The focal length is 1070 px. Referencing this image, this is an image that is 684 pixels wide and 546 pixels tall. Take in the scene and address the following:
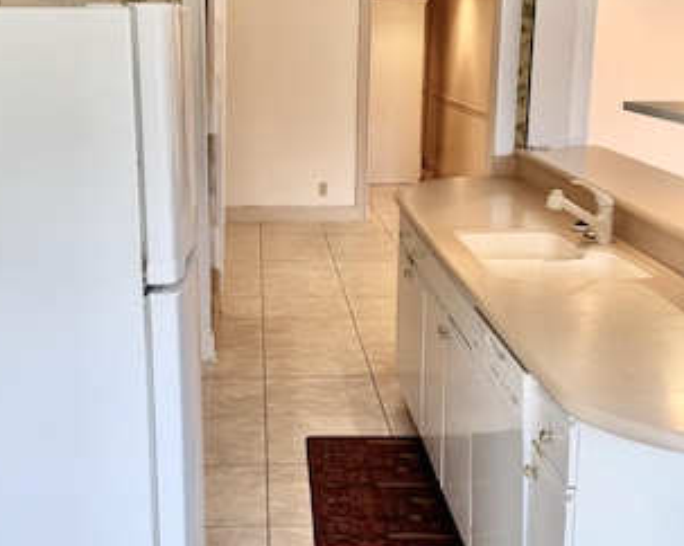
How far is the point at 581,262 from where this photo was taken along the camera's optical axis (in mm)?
3172

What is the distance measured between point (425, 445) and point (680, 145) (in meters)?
2.51

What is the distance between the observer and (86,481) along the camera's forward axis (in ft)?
6.98

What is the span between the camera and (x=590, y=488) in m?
2.03

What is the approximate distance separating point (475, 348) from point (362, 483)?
1.02 metres

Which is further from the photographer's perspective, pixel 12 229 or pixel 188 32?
pixel 188 32

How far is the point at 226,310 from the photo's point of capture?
578 centimetres

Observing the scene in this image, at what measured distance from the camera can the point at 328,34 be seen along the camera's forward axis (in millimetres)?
7929

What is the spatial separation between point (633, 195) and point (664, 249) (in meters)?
0.40

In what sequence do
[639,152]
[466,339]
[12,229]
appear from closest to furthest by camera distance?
[12,229], [466,339], [639,152]

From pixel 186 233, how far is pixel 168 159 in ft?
0.90

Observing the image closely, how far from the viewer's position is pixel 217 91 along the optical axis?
227 inches

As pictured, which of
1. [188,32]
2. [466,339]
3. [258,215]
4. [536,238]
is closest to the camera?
[188,32]

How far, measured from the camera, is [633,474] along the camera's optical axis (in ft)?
6.69

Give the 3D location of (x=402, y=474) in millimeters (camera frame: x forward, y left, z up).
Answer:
(3718, -208, -698)

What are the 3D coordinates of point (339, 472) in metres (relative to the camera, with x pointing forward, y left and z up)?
(3.73, 0.01, -0.69)

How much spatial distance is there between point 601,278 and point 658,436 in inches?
44.7

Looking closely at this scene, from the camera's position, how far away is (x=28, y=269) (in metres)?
2.01

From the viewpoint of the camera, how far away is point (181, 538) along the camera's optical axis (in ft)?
7.20

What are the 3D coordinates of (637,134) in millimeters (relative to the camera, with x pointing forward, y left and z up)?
(5352, -1448, 682)

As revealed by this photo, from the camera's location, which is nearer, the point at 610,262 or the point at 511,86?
the point at 610,262

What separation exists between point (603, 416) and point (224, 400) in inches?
107

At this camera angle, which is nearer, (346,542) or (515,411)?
(515,411)
